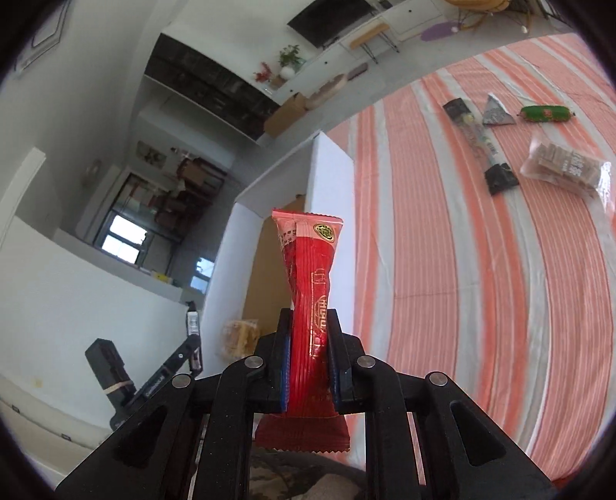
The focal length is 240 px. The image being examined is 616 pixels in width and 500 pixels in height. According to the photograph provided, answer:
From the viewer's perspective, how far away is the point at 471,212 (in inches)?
9.47

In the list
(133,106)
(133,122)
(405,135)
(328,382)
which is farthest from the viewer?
(133,122)

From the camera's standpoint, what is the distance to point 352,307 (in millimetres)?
320

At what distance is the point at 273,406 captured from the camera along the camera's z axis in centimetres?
6.7

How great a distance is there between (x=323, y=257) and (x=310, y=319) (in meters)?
0.037

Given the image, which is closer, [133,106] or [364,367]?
[364,367]

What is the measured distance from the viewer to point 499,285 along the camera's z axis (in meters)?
0.186

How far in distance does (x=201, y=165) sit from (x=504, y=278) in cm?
465.6

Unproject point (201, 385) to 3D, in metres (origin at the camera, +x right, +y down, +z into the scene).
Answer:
(-0.037, 0.048, 0.071)

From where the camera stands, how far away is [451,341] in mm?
205

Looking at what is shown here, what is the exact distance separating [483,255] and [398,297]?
119 mm

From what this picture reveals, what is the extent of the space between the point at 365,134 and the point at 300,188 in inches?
7.86

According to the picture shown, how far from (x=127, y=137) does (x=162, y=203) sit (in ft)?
5.746

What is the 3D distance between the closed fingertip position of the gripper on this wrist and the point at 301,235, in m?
0.049

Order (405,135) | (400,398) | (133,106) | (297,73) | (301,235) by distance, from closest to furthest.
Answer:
(400,398), (301,235), (405,135), (297,73), (133,106)

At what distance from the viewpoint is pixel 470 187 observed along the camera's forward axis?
0.250 m

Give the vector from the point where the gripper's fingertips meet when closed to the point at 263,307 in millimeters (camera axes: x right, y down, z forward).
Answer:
(-87, 75, 354)

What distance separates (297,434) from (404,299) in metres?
0.229

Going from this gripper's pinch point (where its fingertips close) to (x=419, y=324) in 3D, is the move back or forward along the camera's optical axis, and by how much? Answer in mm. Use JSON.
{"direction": "forward", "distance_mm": 114}

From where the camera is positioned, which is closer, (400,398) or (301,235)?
(400,398)

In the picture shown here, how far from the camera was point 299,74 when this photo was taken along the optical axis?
229.2 centimetres

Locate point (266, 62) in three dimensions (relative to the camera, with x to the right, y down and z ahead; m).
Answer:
(-0.499, -2.472, 2.291)

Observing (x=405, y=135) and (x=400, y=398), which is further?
(x=405, y=135)

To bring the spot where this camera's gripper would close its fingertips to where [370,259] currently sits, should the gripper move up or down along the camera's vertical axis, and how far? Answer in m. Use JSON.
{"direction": "up", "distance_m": 0.029}

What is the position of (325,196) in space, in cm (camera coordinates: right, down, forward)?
(3.1, -9.0, 35.9)

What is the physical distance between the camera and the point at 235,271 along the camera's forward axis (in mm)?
555

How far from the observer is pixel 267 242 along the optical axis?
23.24 inches
